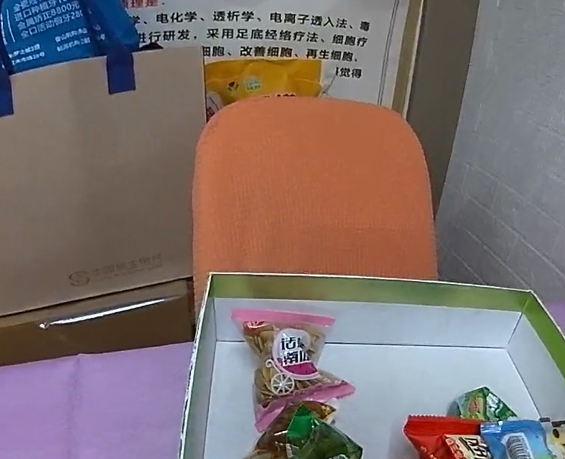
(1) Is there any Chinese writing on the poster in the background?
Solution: Yes, there is.
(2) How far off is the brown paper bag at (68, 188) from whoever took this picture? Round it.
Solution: About 60cm from the camera.
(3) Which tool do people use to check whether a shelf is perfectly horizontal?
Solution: A spirit level
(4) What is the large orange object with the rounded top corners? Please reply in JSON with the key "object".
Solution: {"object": "chair backrest"}
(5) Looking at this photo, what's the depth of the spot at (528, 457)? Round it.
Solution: Looks like 20cm.
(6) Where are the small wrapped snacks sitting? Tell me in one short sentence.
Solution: The small wrapped snacks are in an open box with a white inside.
